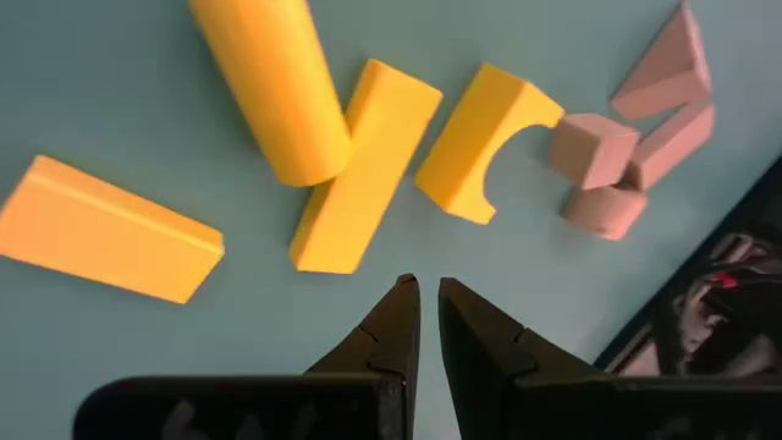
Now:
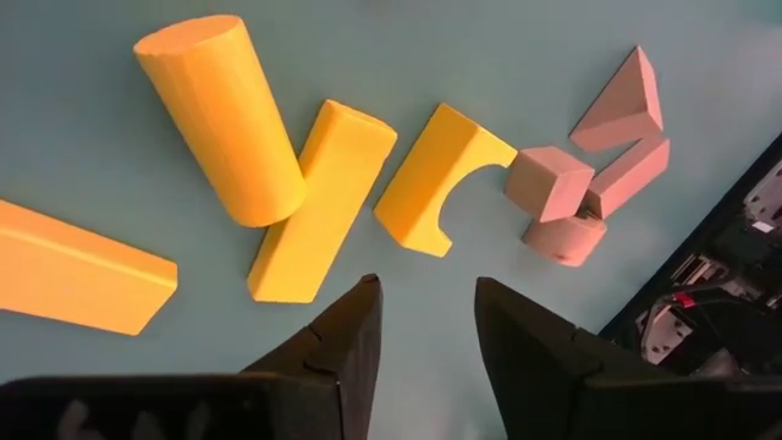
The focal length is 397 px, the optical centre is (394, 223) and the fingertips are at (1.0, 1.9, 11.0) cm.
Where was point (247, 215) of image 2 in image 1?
[292, 174]
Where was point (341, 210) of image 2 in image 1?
[385, 172]
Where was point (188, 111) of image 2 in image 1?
[240, 60]
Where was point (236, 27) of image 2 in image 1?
out of view
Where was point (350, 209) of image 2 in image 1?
[394, 170]
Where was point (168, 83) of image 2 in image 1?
[220, 29]
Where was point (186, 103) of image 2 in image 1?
[238, 51]
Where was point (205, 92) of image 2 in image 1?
[257, 39]
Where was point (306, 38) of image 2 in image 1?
out of view
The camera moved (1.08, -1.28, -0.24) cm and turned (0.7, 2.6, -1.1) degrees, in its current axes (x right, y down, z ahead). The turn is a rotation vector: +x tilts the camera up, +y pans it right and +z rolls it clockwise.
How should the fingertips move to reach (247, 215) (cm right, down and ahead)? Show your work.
In image 1: (292, 174)
Lens distortion: small
Corrected for the turn = (292, 174) rotated by (-0.7, -2.6, 1.1) degrees = (274, 176)
Disparity in y = 176 − 215 = -39 px
Pixels from centre = 176 − 223 = -47 px
Depth = (focal length × move down − pixels from centre × move ahead) ÷ disparity = (397 × (-1.28) − (-47) × (-0.24)) ÷ (-39) = (-508.16 − 11.28) ÷ (-39) = -519.44 ÷ (-39) = 13.3 cm
Right of the camera = (x − centre x) × depth ÷ focal length = (247 − 394) × 13.3 ÷ 397 = -4.9 cm
Down from the camera = (y − centre y) × depth ÷ focal length = (215 − 223) × 13.3 ÷ 397 = -0.3 cm
From the fingertips = (right, down, depth) − fingertips = (-4.9, -0.3, 13.3) − (1.0, 1.9, 11.0) = (-5.9, -2.2, 2.3) cm
Is that point where the fingertips would close? no
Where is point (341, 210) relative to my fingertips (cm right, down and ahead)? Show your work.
In image 1: (385, 172)
Lens distortion: small
Corrected for the turn = (385, 172) rotated by (-0.7, -2.6, 1.1) degrees = (368, 176)
Disparity in y = 176 − 210 = -34 px
Pixels from centre = 176 − 223 = -47 px
Depth = (focal length × move down − pixels from centre × move ahead) ÷ disparity = (397 × (-1.28) − (-47) × (-0.24)) ÷ (-34) = (-508.16 − 11.28) ÷ (-34) = -519.44 ÷ (-34) = 15.3 cm
Right of the camera = (x − centre x) × depth ÷ focal length = (341 − 394) × 15.3 ÷ 397 = -2.0 cm
Down from the camera = (y − centre y) × depth ÷ focal length = (210 − 223) × 15.3 ÷ 397 = -0.5 cm
From the fingertips = (right, down, depth) − fingertips = (-2.0, -0.5, 15.3) − (1.0, 1.9, 11.0) = (-3.0, -2.4, 4.3) cm
Is that point where the fingertips would close? no
